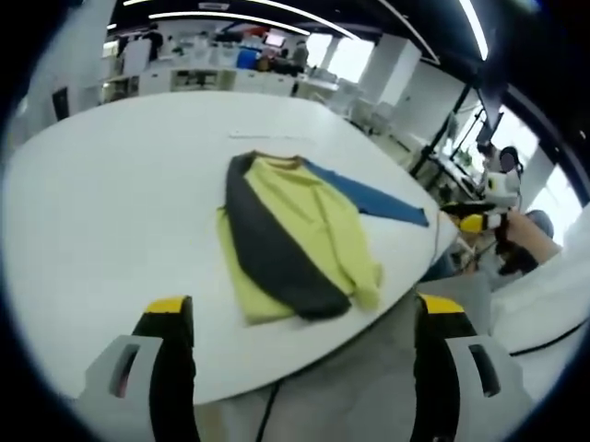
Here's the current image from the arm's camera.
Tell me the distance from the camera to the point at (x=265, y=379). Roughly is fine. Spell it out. Seventeen centimetres.
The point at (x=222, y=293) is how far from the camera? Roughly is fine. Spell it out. Twenty-three centimetres.
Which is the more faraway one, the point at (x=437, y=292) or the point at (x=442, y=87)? The point at (x=442, y=87).
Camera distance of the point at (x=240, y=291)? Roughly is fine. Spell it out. Twenty-four centimetres.
